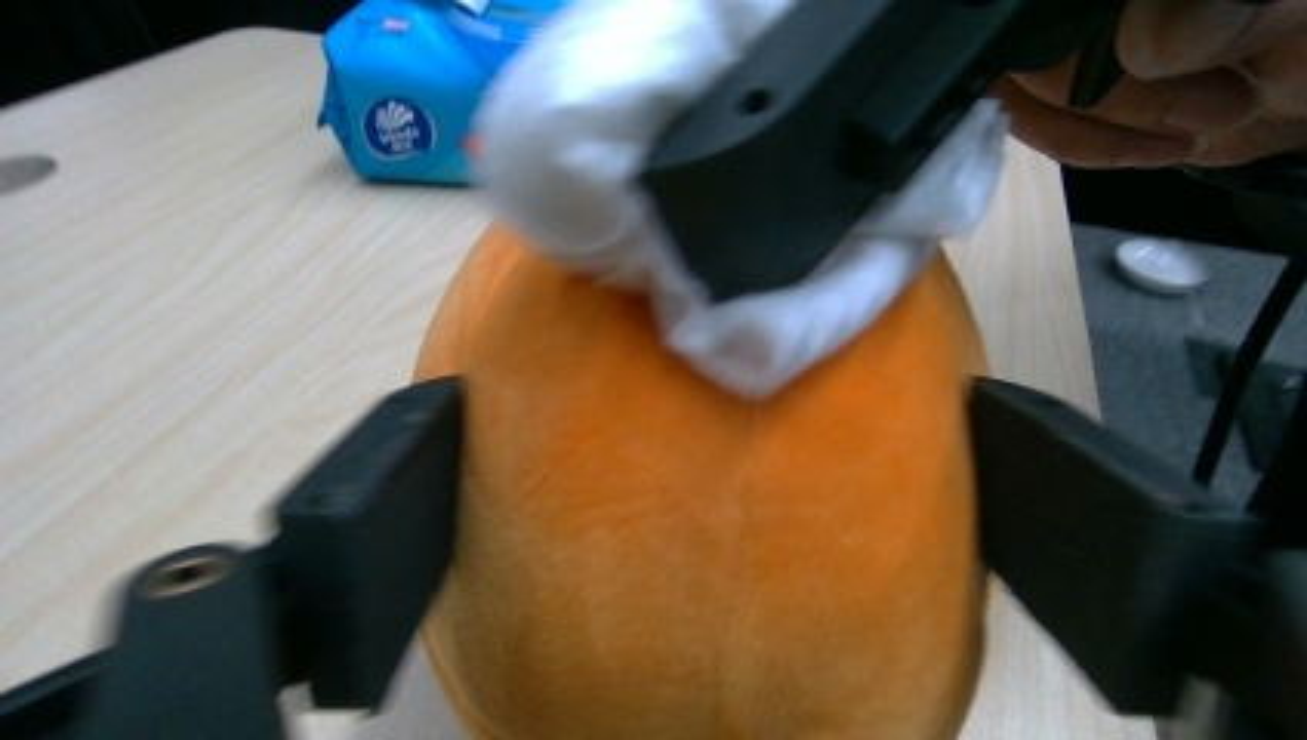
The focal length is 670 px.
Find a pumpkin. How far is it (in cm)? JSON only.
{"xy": [713, 584], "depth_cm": 6.8}
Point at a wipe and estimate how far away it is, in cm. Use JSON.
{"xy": [624, 57], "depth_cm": 5.5}
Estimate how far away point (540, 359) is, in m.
0.076
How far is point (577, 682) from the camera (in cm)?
7.0
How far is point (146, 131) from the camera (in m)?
0.383
